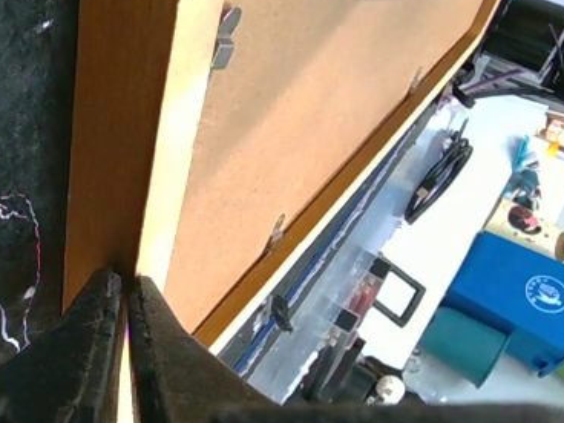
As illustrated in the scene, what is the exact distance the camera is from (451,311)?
2869 mm

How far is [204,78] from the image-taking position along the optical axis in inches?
4.70

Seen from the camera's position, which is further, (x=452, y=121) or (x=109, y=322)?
(x=452, y=121)

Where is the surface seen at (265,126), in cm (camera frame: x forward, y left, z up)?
(20.4, 0.6, 2.6)

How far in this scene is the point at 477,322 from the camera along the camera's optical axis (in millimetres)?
2860

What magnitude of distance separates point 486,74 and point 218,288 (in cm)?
61.0

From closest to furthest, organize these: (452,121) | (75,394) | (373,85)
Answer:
1. (75,394)
2. (373,85)
3. (452,121)

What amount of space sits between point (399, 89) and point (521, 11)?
1.046 feet

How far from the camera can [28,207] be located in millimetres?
125

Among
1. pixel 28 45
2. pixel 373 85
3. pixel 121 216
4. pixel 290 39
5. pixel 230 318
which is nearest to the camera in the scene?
pixel 28 45

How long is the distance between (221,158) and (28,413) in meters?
0.120

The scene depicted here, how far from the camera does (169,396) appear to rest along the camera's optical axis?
78 mm

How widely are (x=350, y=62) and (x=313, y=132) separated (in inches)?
1.14

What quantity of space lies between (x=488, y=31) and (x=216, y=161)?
0.527m

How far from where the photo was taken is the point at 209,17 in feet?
0.360

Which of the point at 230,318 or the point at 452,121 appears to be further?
the point at 452,121

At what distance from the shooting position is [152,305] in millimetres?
116

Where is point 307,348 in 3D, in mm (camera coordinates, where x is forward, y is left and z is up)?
(831, -27, -166)

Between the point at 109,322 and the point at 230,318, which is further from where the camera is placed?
the point at 230,318

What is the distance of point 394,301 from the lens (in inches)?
101.33

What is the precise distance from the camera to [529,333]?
109.30 inches

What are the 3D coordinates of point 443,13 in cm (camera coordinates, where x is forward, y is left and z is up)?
(39.5, -8.7, 11.1)

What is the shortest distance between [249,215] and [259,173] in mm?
18
